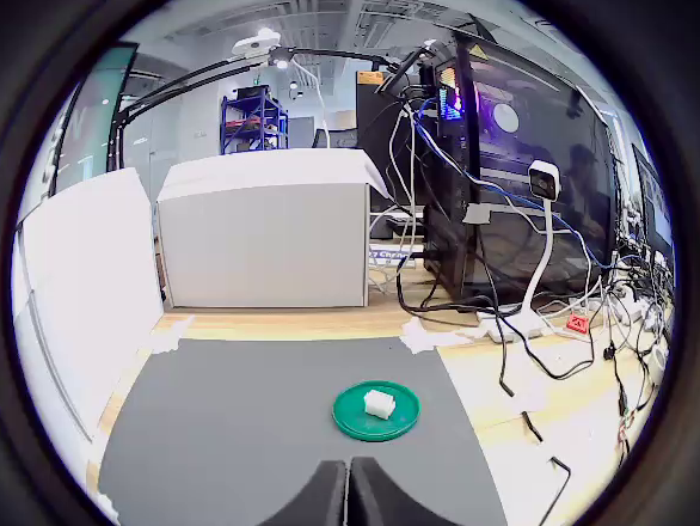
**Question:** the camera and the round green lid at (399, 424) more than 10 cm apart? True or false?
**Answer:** True.

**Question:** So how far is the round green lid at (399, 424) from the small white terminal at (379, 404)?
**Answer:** About 2.9 cm.

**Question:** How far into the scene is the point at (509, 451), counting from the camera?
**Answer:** Approximately 22.5 cm.

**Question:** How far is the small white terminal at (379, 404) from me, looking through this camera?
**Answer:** I'd estimate 29.5 cm.

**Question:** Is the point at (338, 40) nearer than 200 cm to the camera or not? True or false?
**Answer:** False.

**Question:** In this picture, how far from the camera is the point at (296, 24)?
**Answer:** That's 327.4 cm.

